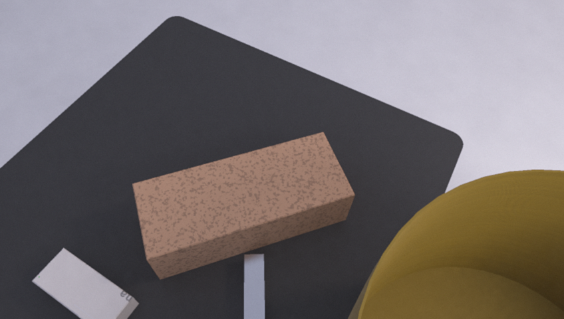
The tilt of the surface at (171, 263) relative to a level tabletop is 90°.
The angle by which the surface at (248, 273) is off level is 0°.
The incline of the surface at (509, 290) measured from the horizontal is 0°.
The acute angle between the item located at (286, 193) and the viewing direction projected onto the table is 68°.
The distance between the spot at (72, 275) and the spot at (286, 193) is 16.6 centimetres.
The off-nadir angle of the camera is 33°.
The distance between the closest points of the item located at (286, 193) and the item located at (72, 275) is 2.2 centimetres.
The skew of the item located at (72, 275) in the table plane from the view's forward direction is 61°.
